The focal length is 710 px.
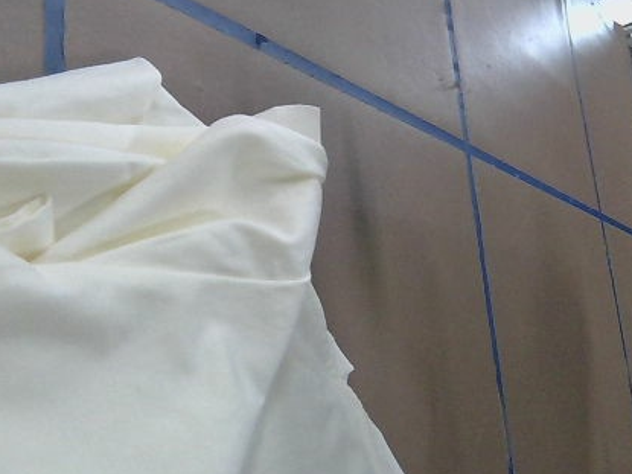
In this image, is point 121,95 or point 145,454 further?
point 121,95

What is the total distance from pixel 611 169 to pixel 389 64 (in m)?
0.619

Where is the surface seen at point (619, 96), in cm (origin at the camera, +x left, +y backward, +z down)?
(-49.4, -116.3, -22.9)

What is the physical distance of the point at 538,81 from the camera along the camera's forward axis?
80.9 cm

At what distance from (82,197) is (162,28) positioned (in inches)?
4.63

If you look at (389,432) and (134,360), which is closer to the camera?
(134,360)

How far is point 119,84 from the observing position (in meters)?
0.278

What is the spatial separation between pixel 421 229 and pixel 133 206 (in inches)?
11.11

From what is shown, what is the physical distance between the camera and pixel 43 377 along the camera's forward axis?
21.3cm

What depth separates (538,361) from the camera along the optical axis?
637mm

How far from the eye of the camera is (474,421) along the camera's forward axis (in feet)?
1.672

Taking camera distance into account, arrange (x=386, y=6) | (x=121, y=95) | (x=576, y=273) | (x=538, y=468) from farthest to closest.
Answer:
(x=576, y=273)
(x=538, y=468)
(x=386, y=6)
(x=121, y=95)

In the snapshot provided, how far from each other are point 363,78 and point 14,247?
30.2 cm

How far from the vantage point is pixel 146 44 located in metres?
0.317

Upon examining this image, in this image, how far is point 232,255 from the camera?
0.276 meters

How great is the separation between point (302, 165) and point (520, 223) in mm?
419

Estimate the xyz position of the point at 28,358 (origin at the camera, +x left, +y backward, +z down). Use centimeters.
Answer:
(8.6, -21.0, 3.6)

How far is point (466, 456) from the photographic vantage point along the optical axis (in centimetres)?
49.0

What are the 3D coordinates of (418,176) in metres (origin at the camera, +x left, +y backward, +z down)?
(-0.074, -0.514, -0.044)

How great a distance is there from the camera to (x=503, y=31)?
0.737 metres

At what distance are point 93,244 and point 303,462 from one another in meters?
0.138

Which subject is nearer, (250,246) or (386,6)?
(250,246)

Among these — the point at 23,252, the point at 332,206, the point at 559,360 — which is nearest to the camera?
the point at 23,252
